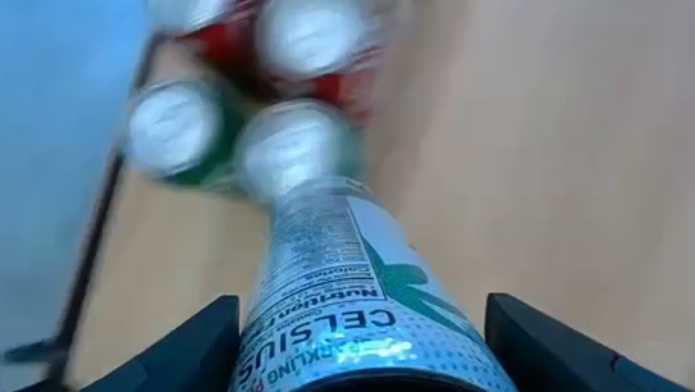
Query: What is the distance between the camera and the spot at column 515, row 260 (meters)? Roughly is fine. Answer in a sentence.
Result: The distance between the lens and the spot at column 515, row 260 is 0.40 m.
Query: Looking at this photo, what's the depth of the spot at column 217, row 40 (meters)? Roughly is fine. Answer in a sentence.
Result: The spot at column 217, row 40 has a depth from the camera of 0.28 m.
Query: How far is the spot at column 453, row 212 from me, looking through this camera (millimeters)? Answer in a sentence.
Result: In this image, the depth of the spot at column 453, row 212 is roughly 414 mm.
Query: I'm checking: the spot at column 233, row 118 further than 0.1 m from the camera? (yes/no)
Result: Yes.
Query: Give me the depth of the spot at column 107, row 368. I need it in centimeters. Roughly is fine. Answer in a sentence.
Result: In this image, the depth of the spot at column 107, row 368 is roughly 39 cm.
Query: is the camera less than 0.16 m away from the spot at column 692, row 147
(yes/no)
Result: No.
